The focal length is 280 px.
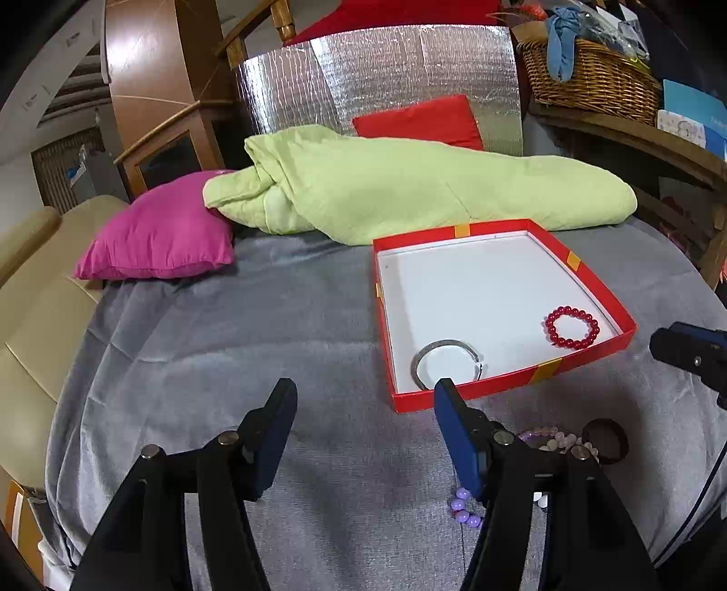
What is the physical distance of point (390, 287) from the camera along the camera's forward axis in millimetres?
360

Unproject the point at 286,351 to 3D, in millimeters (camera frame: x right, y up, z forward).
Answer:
(-88, -46, 313)

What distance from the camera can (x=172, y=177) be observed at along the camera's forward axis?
2.450 ft

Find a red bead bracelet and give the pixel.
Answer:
(571, 328)

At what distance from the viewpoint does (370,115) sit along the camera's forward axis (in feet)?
2.610

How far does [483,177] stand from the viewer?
15.70 inches

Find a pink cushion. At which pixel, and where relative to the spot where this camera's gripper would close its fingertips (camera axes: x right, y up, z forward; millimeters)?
(159, 232), offset (-406, 193, 302)

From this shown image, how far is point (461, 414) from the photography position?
8.9 cm

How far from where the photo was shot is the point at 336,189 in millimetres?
410

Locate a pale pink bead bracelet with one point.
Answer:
[552,440]

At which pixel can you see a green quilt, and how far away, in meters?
[409, 187], 0.409 meters

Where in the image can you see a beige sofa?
(32, 291)

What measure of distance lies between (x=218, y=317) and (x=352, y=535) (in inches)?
14.68

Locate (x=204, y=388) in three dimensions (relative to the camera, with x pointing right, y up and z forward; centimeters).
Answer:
(-19.2, -9.3, 29.0)

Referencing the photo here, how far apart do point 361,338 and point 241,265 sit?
355 mm

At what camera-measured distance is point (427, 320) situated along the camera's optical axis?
0.982 feet

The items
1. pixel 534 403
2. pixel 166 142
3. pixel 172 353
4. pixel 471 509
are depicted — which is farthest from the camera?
pixel 166 142

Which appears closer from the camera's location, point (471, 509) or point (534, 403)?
point (471, 509)

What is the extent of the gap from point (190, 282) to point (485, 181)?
0.619m

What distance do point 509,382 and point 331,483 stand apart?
0.167 m

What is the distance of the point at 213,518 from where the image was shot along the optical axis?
43 mm

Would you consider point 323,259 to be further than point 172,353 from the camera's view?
Yes

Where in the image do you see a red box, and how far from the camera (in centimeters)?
(586, 291), 26.7 centimeters
